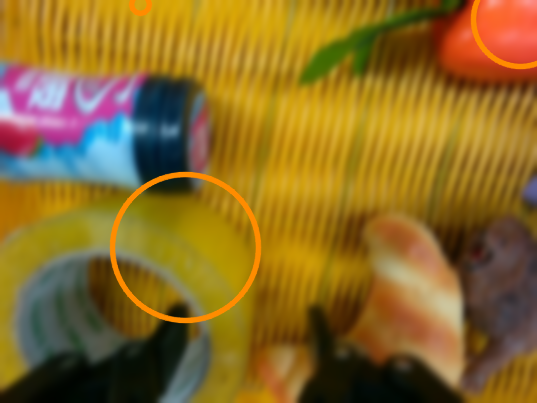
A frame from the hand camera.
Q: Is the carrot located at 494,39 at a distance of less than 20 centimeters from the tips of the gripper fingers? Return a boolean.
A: True
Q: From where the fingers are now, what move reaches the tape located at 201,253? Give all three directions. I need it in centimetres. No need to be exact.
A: left by 2, up by 5, back by 4
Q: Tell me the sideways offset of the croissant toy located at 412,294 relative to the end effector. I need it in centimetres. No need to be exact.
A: right by 7
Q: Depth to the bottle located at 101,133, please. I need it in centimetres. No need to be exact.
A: 11
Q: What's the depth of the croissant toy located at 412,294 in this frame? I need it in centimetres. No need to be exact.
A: 14
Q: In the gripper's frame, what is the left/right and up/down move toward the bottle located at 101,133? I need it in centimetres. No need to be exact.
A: left by 5, up by 9
